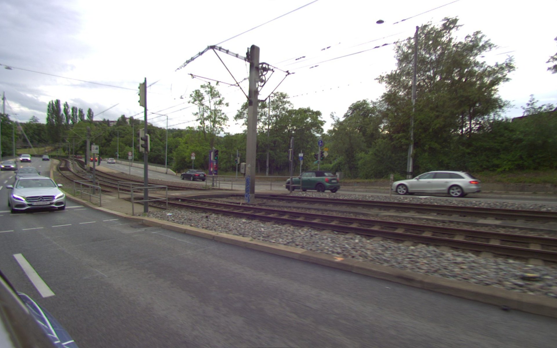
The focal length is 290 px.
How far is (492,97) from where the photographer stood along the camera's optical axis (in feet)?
60.3

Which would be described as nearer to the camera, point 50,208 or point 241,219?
point 241,219

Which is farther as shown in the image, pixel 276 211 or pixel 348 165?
pixel 348 165

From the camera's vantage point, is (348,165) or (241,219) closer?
(241,219)

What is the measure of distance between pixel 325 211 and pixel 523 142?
17.2 meters

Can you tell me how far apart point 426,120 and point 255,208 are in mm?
15639

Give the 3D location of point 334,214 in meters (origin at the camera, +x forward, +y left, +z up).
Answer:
(10.16, -1.96, -1.38)

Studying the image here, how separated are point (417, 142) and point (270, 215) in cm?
1791

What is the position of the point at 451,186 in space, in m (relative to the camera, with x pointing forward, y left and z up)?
(15.83, -9.36, -0.64)

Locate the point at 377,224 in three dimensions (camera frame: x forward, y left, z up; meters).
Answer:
(8.17, -2.78, -1.38)

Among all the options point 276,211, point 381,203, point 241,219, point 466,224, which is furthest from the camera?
point 381,203

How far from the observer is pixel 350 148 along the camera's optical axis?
2755cm

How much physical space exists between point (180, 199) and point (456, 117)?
18.9m

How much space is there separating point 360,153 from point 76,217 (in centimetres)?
2303

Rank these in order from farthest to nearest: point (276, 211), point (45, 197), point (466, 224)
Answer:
point (45, 197)
point (276, 211)
point (466, 224)

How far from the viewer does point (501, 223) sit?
7221 millimetres

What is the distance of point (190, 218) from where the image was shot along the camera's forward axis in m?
9.68

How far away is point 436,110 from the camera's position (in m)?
21.9

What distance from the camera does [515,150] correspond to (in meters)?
18.7

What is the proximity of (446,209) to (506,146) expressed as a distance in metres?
12.3

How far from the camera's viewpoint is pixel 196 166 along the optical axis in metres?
50.8

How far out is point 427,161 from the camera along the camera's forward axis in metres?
22.0

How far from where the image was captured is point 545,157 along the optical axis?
58.4ft
